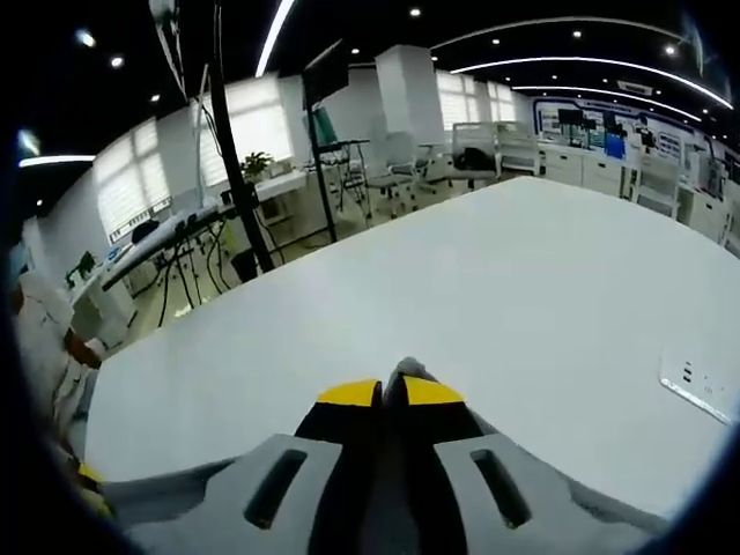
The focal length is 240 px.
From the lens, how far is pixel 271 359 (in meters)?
0.194

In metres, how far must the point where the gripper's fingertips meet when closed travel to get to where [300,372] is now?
0.097

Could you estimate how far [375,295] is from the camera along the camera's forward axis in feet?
0.837

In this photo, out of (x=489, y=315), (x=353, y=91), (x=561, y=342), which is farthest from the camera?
(x=353, y=91)

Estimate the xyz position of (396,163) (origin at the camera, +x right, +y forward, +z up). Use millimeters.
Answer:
(177, 2947, 1375)

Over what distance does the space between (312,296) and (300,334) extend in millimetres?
61

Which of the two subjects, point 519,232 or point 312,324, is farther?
point 519,232

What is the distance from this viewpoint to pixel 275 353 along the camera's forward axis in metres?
0.200

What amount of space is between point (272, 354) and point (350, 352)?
3.00 inches

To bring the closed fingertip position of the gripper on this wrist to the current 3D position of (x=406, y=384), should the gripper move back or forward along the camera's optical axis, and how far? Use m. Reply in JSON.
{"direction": "back", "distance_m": 0.026}

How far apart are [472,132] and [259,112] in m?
3.505

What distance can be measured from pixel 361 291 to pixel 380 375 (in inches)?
4.42

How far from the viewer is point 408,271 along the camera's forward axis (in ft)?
0.935

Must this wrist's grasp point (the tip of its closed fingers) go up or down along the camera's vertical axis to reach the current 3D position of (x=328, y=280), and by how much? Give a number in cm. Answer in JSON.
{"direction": "up", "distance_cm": 4.3}

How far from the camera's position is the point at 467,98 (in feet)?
14.506

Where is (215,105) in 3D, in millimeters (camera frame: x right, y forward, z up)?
(-369, 352, 364)

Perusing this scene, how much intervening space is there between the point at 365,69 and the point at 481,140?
3335 millimetres

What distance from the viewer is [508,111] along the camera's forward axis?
16.551 feet

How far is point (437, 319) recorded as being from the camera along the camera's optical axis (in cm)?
20.9

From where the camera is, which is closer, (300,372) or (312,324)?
(300,372)

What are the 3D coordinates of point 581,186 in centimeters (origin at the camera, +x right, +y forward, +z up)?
(181.9, 158.7, 76.3)

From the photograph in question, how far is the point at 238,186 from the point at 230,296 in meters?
0.283

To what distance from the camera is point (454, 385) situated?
150 mm

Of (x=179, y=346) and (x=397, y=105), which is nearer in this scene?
(x=179, y=346)

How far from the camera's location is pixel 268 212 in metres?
3.332

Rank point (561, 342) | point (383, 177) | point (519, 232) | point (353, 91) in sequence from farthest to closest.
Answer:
point (353, 91) > point (383, 177) > point (519, 232) > point (561, 342)

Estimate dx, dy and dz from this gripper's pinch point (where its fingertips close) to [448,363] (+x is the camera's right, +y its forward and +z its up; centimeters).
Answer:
(3.7, 3.9, -1.4)
